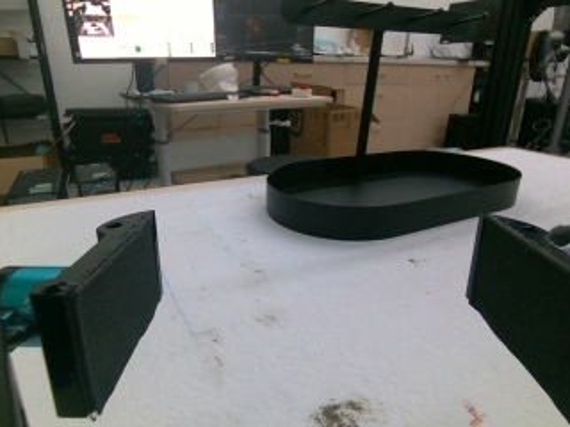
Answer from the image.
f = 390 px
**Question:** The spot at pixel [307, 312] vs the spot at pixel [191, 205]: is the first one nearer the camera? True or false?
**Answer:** True.

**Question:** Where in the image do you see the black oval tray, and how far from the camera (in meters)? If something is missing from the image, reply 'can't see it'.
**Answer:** [392, 207], 0.3 m

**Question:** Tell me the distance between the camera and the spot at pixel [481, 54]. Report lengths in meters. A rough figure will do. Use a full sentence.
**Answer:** The range from the camera to the spot at pixel [481, 54] is 3.1 m.

